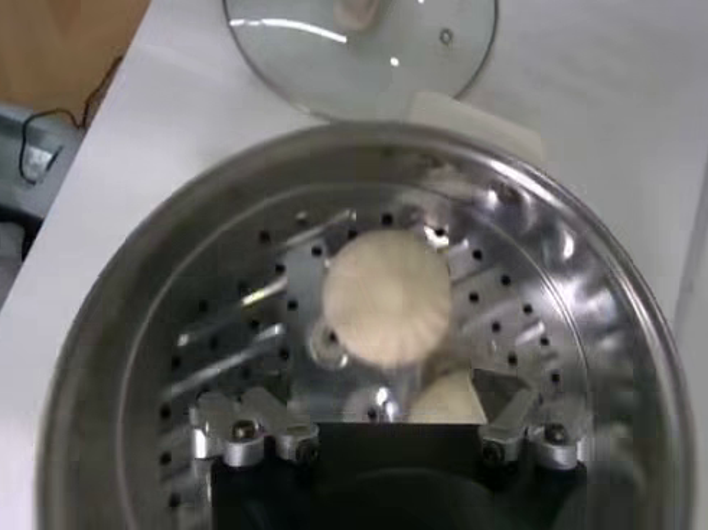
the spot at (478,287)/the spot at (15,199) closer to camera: the spot at (478,287)
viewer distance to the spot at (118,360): 252 mm
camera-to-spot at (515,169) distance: 239 mm
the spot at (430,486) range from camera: 129 mm
